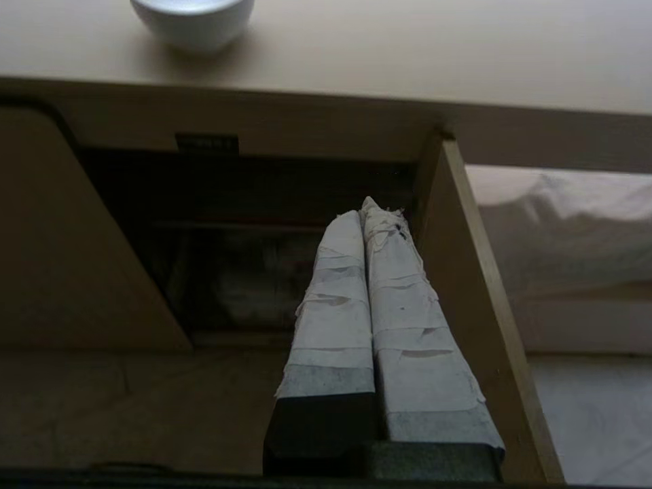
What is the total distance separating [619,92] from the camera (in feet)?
1.423

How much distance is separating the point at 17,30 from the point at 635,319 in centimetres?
121.4

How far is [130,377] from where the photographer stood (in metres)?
1.151

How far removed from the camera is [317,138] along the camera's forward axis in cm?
46.0

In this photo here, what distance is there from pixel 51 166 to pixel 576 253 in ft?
2.703

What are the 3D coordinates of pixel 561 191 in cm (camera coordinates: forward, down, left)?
(72.5, -8.7, -39.0)

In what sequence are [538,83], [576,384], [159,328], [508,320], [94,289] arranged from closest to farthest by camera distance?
1. [508,320]
2. [538,83]
3. [94,289]
4. [159,328]
5. [576,384]

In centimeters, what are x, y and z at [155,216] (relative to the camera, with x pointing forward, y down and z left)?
(80.9, -5.0, 31.2)

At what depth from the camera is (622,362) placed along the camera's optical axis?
4.132 feet

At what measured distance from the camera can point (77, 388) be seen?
1.128 meters

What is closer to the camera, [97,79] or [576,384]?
[97,79]

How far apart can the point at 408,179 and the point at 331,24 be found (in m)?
0.193

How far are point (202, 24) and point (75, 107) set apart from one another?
0.160 metres

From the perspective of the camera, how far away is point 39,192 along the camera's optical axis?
0.527 meters

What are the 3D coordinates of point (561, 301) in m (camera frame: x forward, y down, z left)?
(0.894, 0.116, -0.481)

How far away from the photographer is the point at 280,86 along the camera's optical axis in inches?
15.79

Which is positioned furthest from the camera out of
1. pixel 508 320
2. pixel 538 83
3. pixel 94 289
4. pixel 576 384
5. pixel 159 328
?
pixel 576 384

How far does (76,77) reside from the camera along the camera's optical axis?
385mm

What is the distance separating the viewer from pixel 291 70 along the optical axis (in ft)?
1.353

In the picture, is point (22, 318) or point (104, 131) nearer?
point (104, 131)

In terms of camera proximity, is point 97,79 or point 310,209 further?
point 310,209

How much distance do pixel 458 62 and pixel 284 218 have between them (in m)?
0.469

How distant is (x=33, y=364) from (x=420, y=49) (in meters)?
1.229
